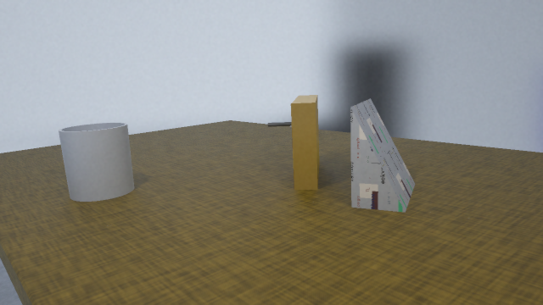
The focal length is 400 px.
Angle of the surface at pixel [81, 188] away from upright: 1 deg
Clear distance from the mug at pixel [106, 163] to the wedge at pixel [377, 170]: 28.3 cm
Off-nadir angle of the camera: 78 deg
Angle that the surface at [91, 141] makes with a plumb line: 1 deg
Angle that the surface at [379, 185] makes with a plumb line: 0 deg
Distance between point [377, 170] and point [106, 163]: 31.7 cm
